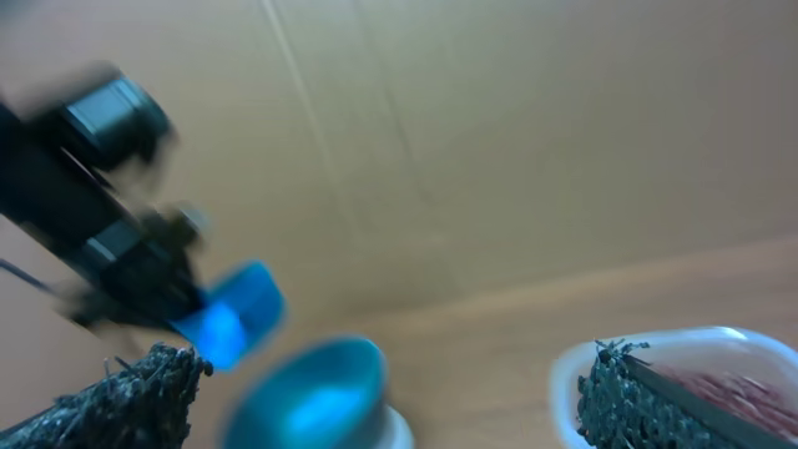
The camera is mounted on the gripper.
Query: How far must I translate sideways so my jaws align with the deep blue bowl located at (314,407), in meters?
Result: That's 0.094 meters left.
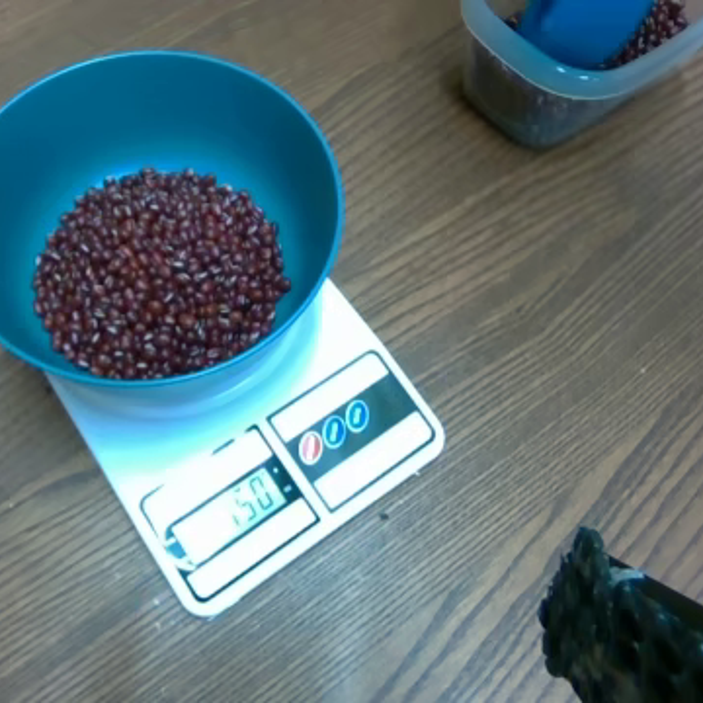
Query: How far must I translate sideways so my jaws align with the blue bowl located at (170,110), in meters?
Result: That's 0.046 meters left.
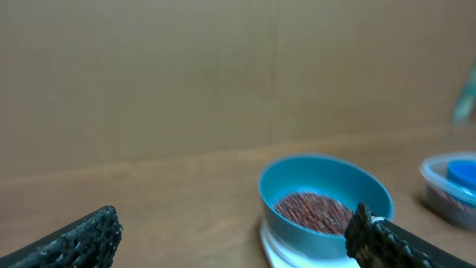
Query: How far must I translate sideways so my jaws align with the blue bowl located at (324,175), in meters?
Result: That's 0.141 meters right.
